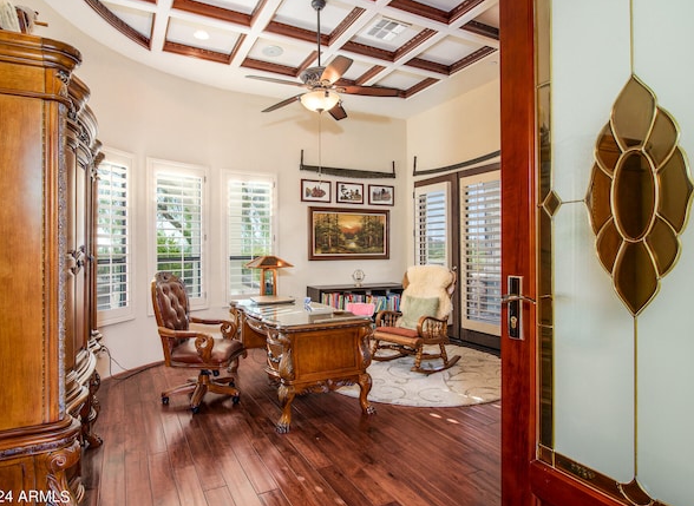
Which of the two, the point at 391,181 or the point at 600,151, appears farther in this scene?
the point at 391,181

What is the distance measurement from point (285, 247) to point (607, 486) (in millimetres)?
5335

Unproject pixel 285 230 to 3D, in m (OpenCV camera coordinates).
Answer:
(-0.92, -0.34, 6.33)

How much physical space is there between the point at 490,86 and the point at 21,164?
18.1 feet

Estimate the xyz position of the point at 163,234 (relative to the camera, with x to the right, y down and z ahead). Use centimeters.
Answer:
(-227, -24, 527)

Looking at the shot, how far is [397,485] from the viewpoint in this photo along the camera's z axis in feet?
8.12

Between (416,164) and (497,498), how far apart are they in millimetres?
5610

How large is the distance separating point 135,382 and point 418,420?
3001 mm

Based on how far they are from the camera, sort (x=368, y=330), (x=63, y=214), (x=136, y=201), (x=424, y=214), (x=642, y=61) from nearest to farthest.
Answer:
(x=642, y=61) → (x=63, y=214) → (x=368, y=330) → (x=136, y=201) → (x=424, y=214)

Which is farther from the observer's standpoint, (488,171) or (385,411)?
(488,171)

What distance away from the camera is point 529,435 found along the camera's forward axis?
1607 mm

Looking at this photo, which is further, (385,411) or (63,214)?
(385,411)

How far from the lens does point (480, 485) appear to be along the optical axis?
2.47 metres

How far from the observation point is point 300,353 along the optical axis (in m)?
3.36

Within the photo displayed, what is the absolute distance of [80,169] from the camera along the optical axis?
2350 millimetres

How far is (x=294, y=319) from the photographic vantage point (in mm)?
3630

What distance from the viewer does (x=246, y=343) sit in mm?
4611

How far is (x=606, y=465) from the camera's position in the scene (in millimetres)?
1369

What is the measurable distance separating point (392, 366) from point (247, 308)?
1.84 meters

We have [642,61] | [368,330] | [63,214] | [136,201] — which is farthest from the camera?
[136,201]

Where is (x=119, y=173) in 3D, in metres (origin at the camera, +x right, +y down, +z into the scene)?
(-2.54, -0.89, 4.76)

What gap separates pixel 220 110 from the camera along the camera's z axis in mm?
5787

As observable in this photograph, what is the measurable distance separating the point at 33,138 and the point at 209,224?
4.28m
